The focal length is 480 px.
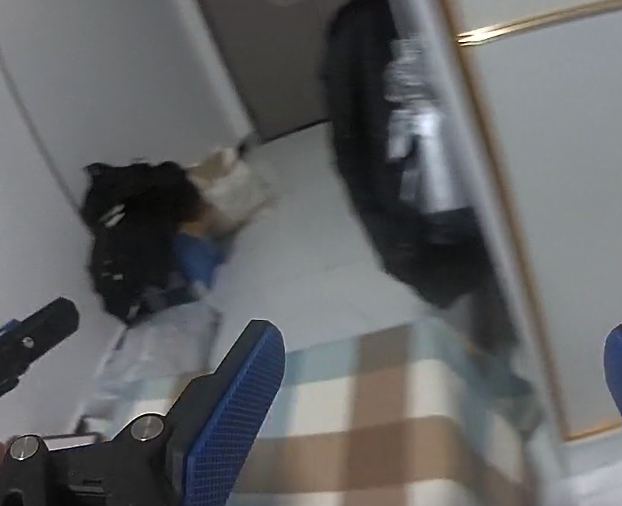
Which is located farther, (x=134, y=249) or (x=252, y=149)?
(x=252, y=149)

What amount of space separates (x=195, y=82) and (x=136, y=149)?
0.726 m

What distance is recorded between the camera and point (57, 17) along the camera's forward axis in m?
1.502

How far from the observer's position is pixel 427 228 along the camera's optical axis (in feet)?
1.766

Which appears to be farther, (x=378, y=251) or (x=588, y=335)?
(x=378, y=251)

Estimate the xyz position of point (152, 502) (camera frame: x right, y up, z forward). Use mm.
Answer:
(-28, -40, 68)

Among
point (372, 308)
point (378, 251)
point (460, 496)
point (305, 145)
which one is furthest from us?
point (305, 145)

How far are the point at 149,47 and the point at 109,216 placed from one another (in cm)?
104.7

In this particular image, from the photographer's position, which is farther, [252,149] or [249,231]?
[252,149]

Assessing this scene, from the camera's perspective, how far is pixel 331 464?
1.298ft

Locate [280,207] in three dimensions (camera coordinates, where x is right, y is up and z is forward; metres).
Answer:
(-0.124, 0.180, 1.939)

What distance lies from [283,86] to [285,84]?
1.6 cm

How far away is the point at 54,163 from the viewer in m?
1.441

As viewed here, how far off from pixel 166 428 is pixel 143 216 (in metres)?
1.445

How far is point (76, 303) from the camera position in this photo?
4.620ft

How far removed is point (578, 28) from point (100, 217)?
150.9 cm

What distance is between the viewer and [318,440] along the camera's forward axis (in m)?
0.424

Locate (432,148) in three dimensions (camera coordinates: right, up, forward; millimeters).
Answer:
(124, 108, 475)

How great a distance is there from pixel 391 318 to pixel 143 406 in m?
0.701

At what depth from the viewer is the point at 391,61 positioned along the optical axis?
19.32 inches

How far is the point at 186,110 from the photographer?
229.0 centimetres

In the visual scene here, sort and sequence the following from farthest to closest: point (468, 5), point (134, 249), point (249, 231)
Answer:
point (249, 231)
point (134, 249)
point (468, 5)

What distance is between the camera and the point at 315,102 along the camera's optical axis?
2.601m
